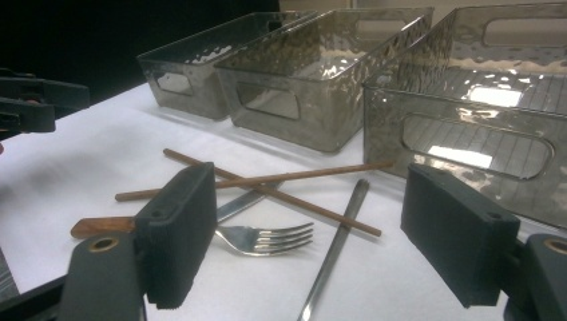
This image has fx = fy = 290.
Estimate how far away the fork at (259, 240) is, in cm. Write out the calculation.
Physical size ~ 6.2 cm
Endpoints: (227, 242), (311, 238)
Size in the image = sqrt((311 - 227)**2 + (242 - 238)**2) = 84 px
Distance = focal length * physical size / size in the image = 290 * 6.2 / 84 = 21.4 cm
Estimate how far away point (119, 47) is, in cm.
56.4
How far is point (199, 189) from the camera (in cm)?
8.4
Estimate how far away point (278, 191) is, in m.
0.246
